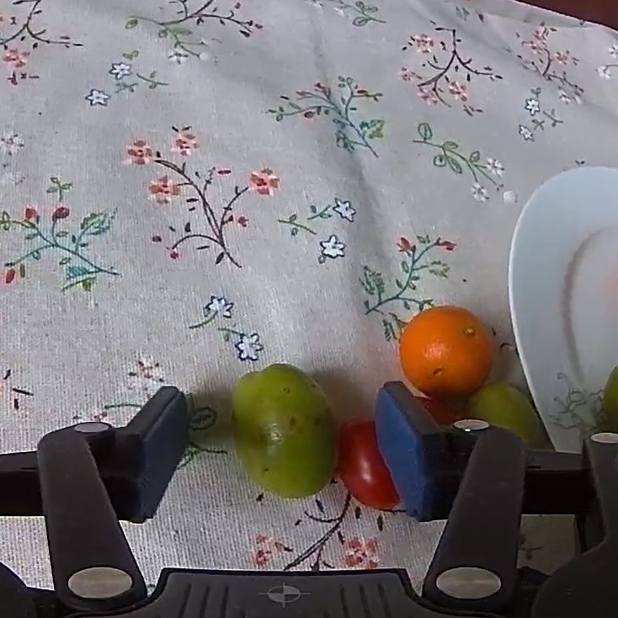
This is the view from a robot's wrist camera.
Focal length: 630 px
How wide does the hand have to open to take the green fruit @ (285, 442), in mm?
27 mm
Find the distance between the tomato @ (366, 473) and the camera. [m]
0.161 m
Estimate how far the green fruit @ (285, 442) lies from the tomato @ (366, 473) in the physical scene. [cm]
2.6 cm
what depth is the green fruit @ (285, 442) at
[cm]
15.4 cm
